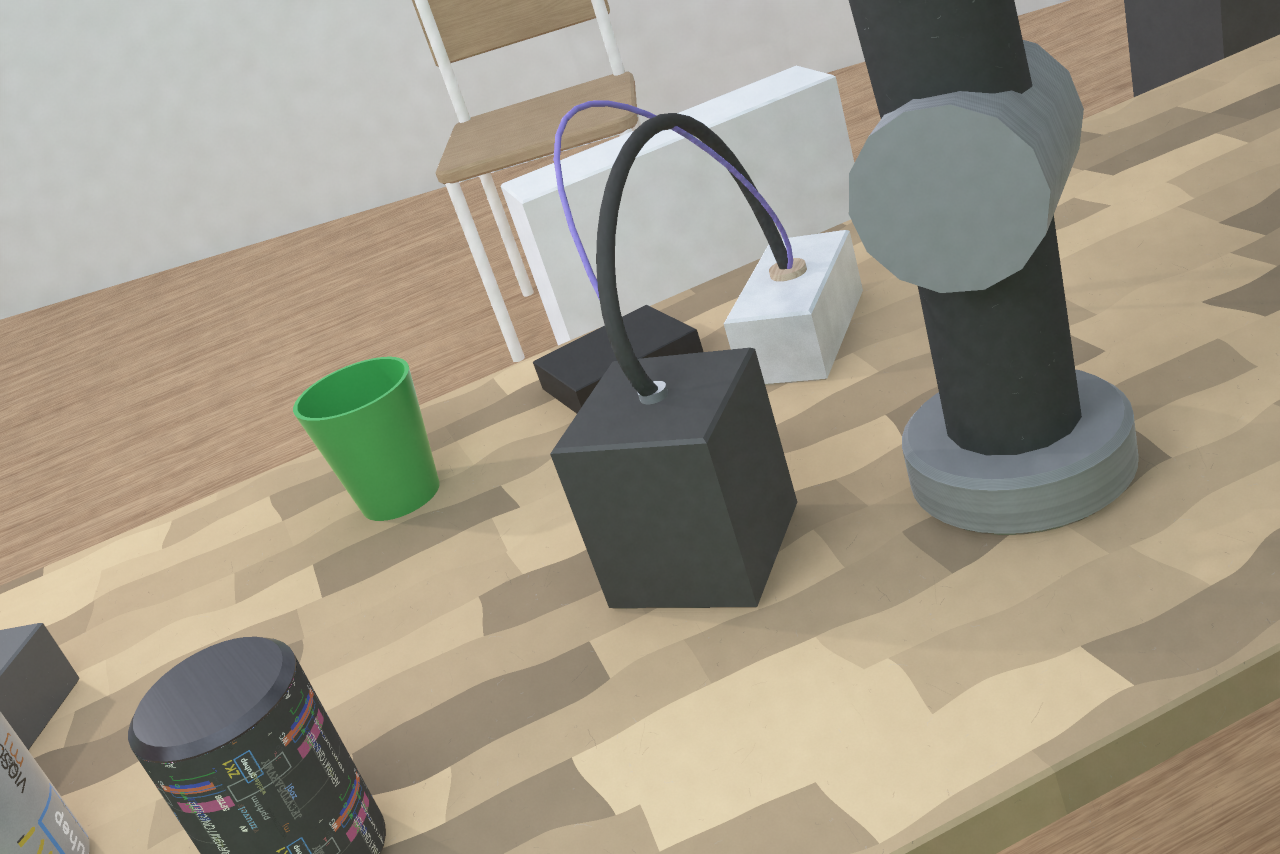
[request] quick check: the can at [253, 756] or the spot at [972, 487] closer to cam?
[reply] The can at [253, 756]
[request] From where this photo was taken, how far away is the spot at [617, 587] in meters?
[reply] 0.668 m
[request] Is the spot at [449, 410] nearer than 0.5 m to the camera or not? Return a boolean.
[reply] False
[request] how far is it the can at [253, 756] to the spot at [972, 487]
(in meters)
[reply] 0.361 m
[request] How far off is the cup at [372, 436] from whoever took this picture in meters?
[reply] 0.800 m
